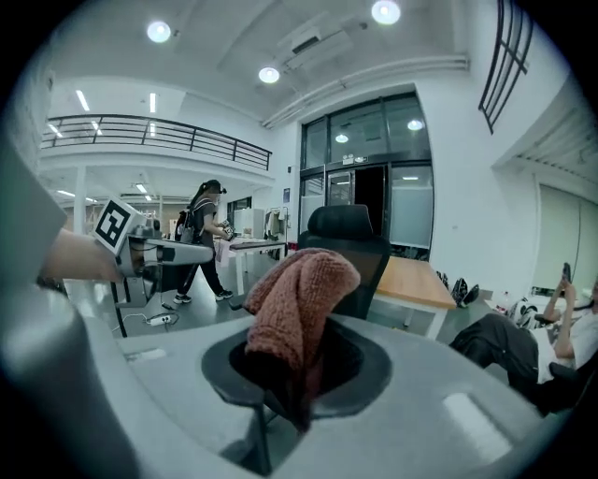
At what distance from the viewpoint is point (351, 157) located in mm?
3007

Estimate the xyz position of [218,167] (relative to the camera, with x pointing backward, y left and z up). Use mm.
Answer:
(-3169, 2160, 1969)

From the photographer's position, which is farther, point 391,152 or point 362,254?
point 391,152

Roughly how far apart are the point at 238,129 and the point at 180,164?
2109 mm

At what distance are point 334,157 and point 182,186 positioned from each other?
499.3 centimetres

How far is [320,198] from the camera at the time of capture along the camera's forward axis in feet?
12.467

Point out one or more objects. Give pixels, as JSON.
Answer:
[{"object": "reddish-brown fuzzy cloth", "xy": [299, 300]}]

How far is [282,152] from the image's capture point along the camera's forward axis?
162.24 inches

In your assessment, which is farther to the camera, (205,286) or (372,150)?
(372,150)

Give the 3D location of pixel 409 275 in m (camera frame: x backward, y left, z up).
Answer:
(-0.739, -0.676, -0.202)

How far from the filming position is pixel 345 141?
3.194 m

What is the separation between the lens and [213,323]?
4.016ft

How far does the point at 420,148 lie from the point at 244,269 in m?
4.556

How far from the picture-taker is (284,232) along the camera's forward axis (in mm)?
4072

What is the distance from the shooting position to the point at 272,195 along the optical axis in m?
4.530

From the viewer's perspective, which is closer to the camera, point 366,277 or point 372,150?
point 366,277

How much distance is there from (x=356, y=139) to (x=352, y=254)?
3.730 metres

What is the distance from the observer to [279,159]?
166.13 inches
